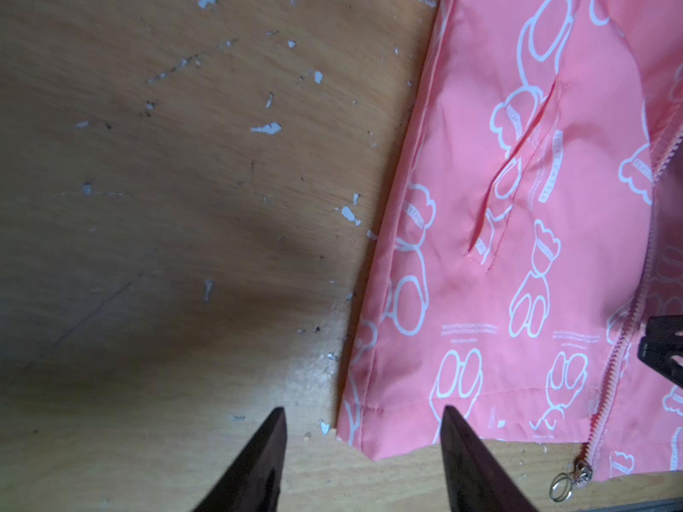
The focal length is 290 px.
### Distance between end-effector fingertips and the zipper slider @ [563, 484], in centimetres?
approx 23.6 centimetres

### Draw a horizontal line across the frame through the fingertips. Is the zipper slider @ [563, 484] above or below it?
below

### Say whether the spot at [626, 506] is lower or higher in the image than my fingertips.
lower

